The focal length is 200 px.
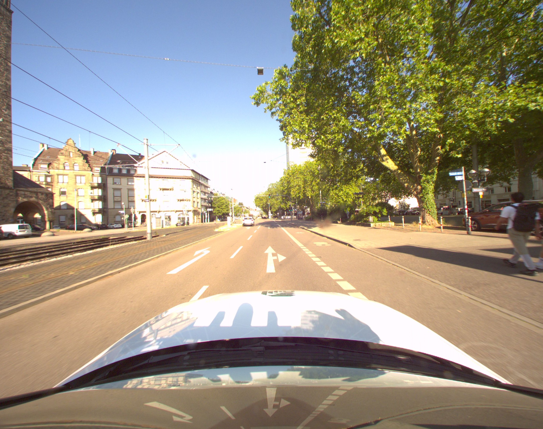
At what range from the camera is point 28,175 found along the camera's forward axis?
2047 inches

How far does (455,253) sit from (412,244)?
2.36 metres

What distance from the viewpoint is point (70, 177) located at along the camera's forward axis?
5564 cm

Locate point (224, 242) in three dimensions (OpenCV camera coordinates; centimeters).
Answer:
(-326, 182, 1307)

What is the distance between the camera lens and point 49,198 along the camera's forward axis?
33942 millimetres

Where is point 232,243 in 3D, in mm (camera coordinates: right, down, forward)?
(-2580, 1794, 12120)

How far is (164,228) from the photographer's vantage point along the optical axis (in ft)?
114

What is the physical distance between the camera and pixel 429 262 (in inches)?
238

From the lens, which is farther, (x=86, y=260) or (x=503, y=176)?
(x=503, y=176)

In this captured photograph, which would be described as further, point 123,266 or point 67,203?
point 67,203

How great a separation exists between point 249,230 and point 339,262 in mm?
17066

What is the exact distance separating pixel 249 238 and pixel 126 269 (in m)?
9.22

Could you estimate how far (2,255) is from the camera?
37.3ft

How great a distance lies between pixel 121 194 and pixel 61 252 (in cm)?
6008

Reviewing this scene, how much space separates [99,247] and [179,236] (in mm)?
5443

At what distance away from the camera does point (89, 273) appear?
573cm

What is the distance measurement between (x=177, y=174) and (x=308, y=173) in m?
43.9

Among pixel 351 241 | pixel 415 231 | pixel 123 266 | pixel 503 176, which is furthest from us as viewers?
pixel 503 176

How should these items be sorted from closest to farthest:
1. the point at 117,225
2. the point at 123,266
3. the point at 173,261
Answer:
the point at 123,266 → the point at 173,261 → the point at 117,225

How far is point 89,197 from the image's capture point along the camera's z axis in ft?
185

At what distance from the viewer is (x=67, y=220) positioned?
181 feet

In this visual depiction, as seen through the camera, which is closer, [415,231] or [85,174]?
[415,231]

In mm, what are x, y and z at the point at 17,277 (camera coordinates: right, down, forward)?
(-7313, 1806, 5766)
